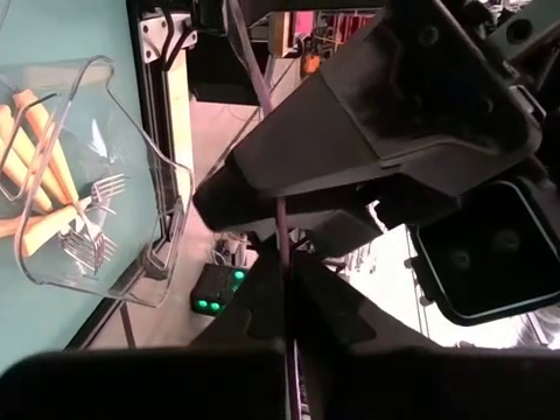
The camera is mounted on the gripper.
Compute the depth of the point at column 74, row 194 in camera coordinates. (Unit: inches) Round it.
about 15 in

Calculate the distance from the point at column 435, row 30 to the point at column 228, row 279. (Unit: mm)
about 3913 mm

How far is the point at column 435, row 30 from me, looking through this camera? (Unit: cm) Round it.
about 11 cm

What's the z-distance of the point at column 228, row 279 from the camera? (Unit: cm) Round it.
about 390 cm

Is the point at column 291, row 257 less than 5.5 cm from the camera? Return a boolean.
false

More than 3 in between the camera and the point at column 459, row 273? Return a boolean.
true

